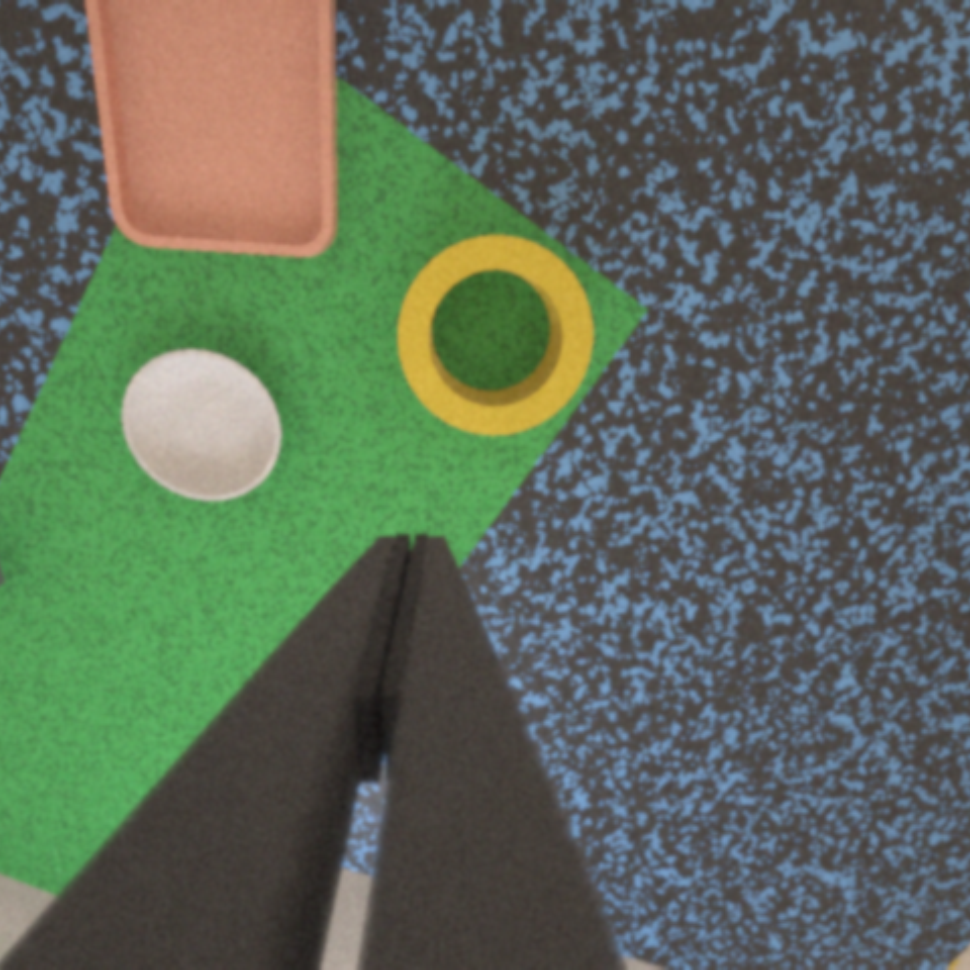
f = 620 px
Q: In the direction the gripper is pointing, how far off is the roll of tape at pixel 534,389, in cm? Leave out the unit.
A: 27.2
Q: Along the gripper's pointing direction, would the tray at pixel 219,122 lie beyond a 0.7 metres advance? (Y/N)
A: N
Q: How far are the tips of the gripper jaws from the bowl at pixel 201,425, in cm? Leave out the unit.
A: 34.8
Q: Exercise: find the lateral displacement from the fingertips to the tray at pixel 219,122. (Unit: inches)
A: left: 5.2
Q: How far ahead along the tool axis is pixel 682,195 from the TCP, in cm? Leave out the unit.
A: 31.5
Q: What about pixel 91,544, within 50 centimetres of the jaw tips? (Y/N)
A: Y
